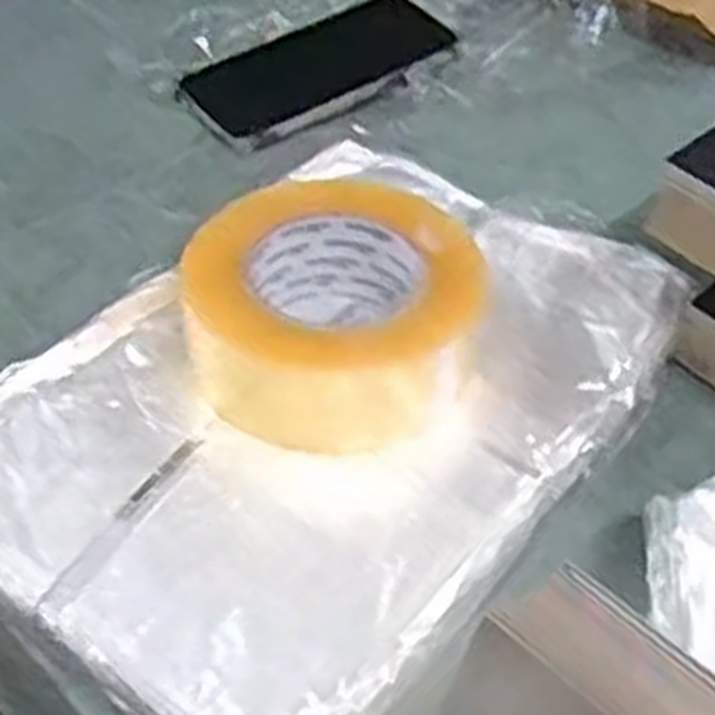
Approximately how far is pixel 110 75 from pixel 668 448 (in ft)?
1.401

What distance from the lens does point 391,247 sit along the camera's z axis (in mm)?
599

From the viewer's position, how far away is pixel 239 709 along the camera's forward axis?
1.495 feet

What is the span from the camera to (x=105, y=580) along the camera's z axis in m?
0.499

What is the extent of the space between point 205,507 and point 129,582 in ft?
0.145

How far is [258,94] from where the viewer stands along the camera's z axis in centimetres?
76.1

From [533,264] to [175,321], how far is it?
18.2 centimetres

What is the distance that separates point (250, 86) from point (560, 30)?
201 mm

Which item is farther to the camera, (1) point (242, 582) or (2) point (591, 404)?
(2) point (591, 404)

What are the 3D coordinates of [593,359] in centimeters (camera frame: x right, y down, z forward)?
(11.1, 0.1, 58.2)

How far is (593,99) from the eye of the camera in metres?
0.785

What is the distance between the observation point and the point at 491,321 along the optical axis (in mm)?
605

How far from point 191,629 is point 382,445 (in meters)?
0.124

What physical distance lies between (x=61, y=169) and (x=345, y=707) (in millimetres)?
396

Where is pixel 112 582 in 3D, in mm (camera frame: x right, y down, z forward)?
(-96, 88, 498)

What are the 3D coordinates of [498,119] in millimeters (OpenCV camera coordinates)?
(88, -148, 773)

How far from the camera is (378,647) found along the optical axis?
0.470m

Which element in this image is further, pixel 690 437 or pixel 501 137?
pixel 501 137

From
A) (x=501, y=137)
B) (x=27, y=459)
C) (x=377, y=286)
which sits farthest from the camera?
(x=501, y=137)

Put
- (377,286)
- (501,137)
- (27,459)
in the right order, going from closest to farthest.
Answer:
(27,459), (377,286), (501,137)

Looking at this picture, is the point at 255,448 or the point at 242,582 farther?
the point at 255,448

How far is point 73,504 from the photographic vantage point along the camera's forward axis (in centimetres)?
52.9

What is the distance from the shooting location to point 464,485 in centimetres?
52.9
